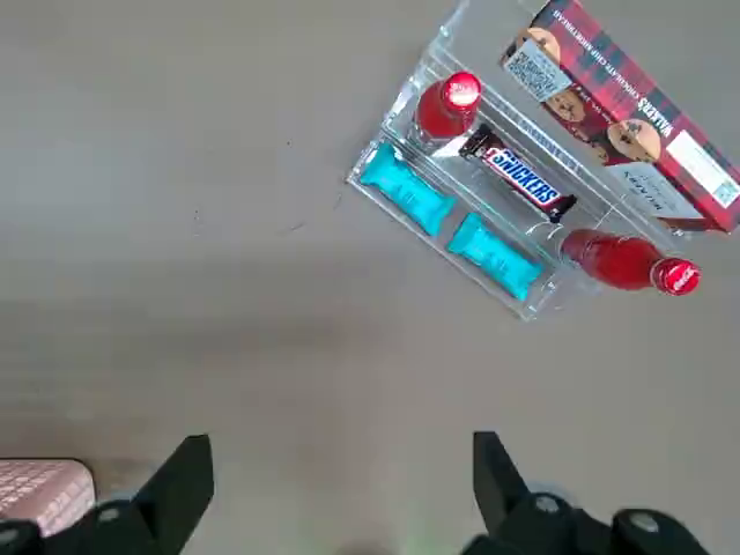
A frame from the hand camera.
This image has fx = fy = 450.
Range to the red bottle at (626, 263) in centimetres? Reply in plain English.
Maybe 40.5 centimeters.
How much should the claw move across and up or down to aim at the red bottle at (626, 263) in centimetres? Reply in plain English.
I'd say 23.9 centimeters right and 4.0 centimeters up.
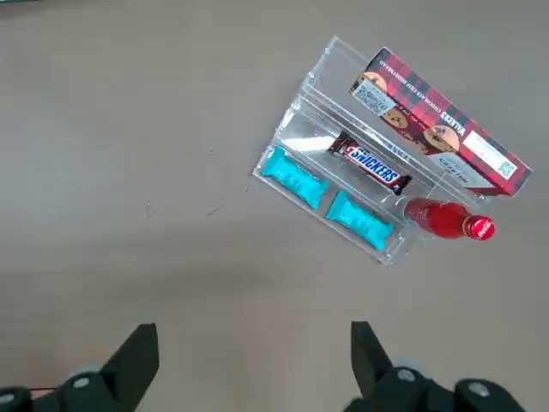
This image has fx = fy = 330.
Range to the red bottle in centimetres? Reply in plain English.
Maybe 43.4 centimeters.
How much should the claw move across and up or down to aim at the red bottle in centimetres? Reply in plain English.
I'd say 23.5 centimeters right and 0.4 centimeters up.
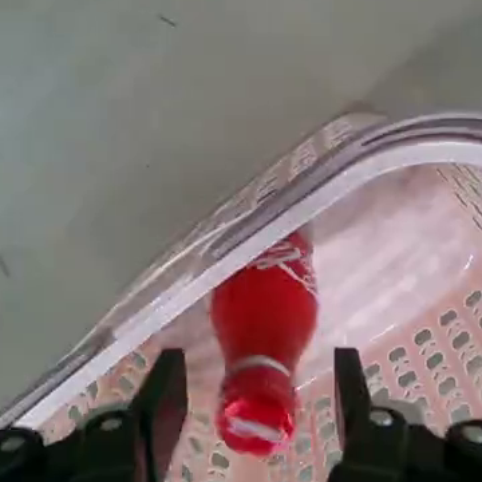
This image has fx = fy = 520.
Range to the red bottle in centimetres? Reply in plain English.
Maybe 25.7 centimeters.
